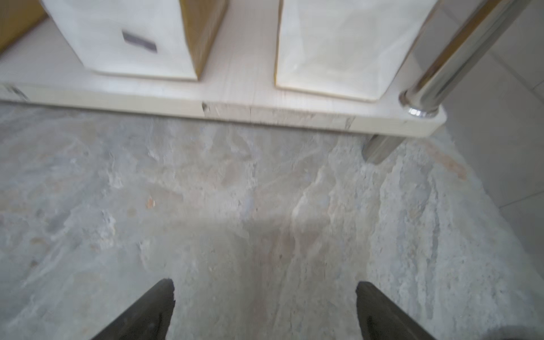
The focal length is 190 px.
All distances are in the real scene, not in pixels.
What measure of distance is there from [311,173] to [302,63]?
99 mm

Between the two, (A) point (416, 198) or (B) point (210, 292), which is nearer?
(B) point (210, 292)

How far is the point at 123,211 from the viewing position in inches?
6.66

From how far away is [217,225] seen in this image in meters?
0.167

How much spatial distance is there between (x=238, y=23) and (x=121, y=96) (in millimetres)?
139

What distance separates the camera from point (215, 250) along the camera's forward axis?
157mm

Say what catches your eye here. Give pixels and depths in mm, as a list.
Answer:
- shelf (294,115): 149 mm

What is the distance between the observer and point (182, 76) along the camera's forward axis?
0.142 m

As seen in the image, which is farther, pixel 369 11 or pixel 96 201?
pixel 96 201

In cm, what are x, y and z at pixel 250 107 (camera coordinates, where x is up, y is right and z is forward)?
(5.1, -1.0, 14.6)

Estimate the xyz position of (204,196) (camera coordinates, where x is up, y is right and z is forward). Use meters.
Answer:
(-0.015, -0.056, 0.180)

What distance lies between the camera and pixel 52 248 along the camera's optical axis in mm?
152

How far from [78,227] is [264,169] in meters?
0.168

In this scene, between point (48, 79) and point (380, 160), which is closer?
point (48, 79)

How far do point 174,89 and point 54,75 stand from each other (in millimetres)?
93

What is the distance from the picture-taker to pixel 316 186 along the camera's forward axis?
19.1cm

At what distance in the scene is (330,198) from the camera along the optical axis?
0.609 feet

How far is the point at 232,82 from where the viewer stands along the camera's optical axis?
15.6 cm
